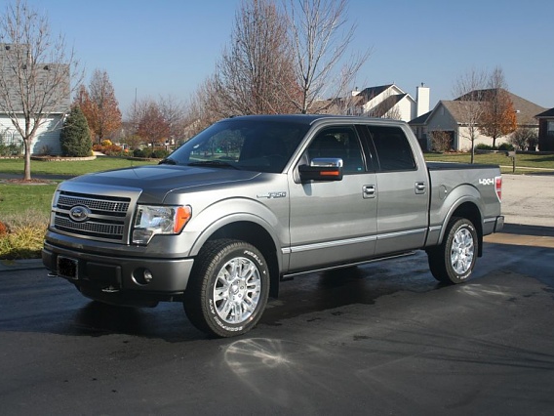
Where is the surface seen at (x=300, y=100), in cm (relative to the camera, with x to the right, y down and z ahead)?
(65, -294, 1876)

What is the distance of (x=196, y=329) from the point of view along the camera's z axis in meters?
6.43

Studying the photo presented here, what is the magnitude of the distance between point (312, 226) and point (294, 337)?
115cm

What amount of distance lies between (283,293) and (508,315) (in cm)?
257

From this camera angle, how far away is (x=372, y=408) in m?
4.60

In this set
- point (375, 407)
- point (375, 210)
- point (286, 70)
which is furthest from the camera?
point (286, 70)

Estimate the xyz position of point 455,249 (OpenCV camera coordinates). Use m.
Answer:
(2.27, 0.53, 8.73)

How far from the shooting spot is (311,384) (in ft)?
16.5

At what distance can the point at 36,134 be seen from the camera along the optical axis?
40.7 m

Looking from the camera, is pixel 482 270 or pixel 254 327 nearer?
pixel 254 327

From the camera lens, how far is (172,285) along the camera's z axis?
226 inches

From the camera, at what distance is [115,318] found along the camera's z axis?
6.75 meters

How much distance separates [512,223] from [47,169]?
21.4 meters

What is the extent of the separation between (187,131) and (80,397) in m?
55.2

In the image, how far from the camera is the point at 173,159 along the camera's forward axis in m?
7.36

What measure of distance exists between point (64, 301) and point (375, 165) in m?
3.66

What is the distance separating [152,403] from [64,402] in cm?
57

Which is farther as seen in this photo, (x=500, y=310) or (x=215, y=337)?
(x=500, y=310)

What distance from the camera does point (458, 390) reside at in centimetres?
497

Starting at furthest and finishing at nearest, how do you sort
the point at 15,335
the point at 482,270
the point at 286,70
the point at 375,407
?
the point at 286,70
the point at 482,270
the point at 15,335
the point at 375,407

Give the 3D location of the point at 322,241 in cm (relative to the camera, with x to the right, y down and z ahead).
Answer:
(46, 34, 690)

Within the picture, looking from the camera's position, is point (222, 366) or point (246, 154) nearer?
point (222, 366)

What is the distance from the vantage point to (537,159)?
5421cm
